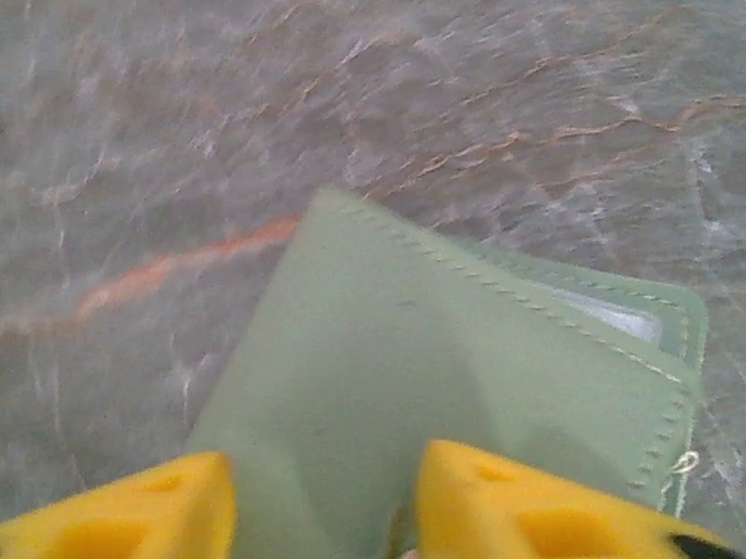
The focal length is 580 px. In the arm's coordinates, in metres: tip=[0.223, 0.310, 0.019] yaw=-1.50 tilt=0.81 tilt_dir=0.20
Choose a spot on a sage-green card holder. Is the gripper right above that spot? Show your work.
Sage-green card holder: at (394, 336)
Where the gripper would land: (328, 476)
Offset right in the image ≈ 0.012 m
Offset up in the image ≈ 0.024 m
Image right, in the arm's axes = (cos(yaw), sin(yaw)) = (cos(-1.50), sin(-1.50)) = (0.071, -0.997)
Image up, in the arm's axes = (-sin(yaw), cos(yaw)) = (0.997, 0.071)
Move = offset right × image right + offset up × image up = 0.012 × (0.071, -0.997) + 0.024 × (0.997, 0.071) = (0.025, -0.010) m
New position = tip + move = (0.223, 0.310) + (0.025, -0.010) = (0.248, 0.300) m
Length of the move = √(0.025² + (-0.010)²) = 0.027 m
Lined up (within 0.02 m)? 0.027 ≥ 0.02, so no
